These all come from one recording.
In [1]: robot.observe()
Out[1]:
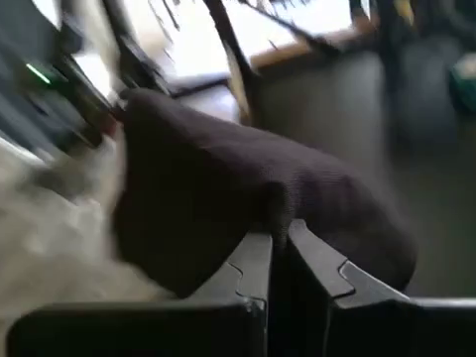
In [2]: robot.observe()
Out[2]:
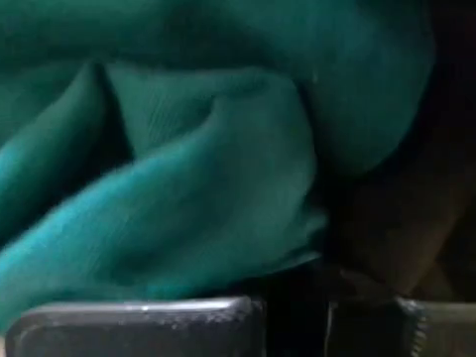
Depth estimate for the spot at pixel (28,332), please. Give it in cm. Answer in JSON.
{"result_cm": 3.6}

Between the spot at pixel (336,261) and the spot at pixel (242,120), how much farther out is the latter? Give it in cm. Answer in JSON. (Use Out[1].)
{"result_cm": 64.1}

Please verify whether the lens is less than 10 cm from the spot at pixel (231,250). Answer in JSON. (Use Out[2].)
{"result": true}

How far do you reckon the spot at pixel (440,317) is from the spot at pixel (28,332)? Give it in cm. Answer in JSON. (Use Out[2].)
{"result_cm": 4.5}

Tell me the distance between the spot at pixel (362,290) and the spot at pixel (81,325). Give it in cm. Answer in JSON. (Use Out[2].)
{"result_cm": 4.9}

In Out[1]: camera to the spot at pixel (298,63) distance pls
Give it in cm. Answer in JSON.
{"result_cm": 77.6}

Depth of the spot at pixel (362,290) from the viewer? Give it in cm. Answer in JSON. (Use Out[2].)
{"result_cm": 6.1}

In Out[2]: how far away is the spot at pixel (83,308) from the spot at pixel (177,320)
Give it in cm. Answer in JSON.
{"result_cm": 1.1}

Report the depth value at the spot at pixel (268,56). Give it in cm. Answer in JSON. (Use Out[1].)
{"result_cm": 82.0}

